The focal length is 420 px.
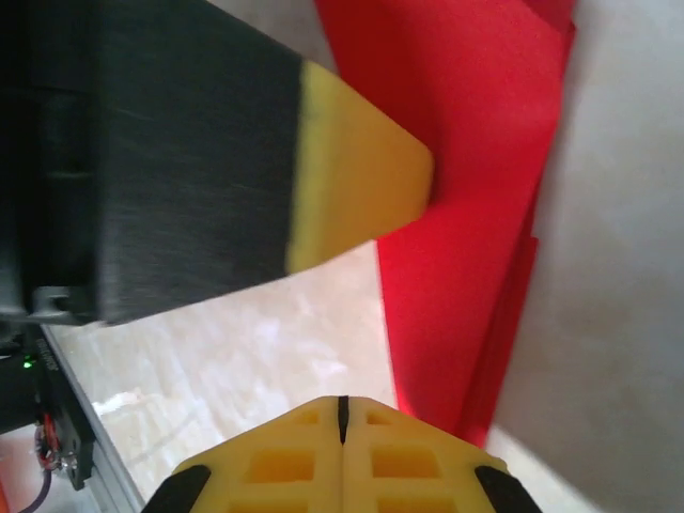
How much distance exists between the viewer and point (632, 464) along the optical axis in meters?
0.079

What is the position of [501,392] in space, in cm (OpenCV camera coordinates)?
(3.6, 3.0, 9.5)

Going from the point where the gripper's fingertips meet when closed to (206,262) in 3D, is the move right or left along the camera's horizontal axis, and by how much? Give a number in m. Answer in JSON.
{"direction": "left", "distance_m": 0.022}

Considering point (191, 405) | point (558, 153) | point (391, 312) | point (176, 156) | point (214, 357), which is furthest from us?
point (191, 405)

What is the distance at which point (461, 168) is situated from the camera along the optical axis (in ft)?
0.306

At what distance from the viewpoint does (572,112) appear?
0.078m

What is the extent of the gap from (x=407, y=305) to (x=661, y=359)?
0.173ft

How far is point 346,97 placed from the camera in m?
0.069

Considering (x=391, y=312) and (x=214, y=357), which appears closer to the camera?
(x=391, y=312)

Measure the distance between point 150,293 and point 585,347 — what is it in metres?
0.081

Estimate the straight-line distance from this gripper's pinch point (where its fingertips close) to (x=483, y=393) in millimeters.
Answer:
33

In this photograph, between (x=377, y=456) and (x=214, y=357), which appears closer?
(x=377, y=456)

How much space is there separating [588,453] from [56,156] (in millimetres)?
109

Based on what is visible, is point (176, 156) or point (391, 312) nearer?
point (176, 156)

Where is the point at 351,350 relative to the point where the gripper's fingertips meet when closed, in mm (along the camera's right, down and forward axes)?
(2, -9, 31)

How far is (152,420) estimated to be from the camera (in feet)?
0.773

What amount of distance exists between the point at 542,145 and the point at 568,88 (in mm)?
11

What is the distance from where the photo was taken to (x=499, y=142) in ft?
0.286

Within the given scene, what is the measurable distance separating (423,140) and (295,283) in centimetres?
6.3

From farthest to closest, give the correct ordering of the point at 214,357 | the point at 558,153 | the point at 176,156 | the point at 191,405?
the point at 191,405 → the point at 214,357 → the point at 558,153 → the point at 176,156

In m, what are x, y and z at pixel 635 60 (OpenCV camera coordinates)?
(0.050, -0.034, 0.071)

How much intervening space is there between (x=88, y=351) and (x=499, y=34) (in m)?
0.320

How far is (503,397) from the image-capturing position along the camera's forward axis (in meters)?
0.095

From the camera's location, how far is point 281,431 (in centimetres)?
7.4

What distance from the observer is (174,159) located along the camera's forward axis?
6.1 cm

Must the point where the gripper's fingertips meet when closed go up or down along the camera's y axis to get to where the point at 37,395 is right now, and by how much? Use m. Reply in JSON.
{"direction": "down", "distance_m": 0.078}

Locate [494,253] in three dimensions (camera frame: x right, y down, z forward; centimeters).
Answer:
(3.3, -0.2, 9.1)
